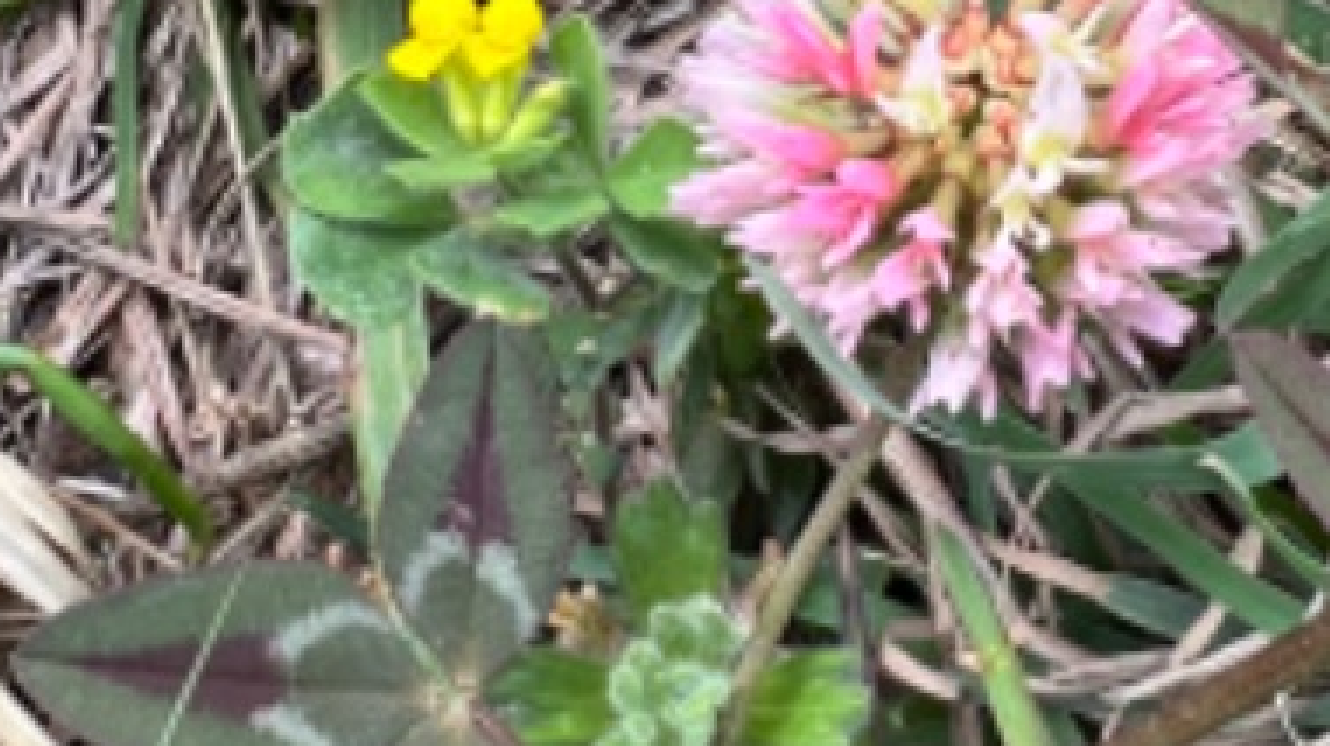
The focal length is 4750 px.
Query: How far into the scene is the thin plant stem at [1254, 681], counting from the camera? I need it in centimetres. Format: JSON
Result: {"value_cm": 19}
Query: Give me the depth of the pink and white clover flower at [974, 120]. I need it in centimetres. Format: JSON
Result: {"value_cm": 20}
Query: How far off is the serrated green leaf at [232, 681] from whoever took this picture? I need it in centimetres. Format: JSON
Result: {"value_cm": 21}
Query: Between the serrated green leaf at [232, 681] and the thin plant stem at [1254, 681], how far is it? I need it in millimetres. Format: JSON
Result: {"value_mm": 48}
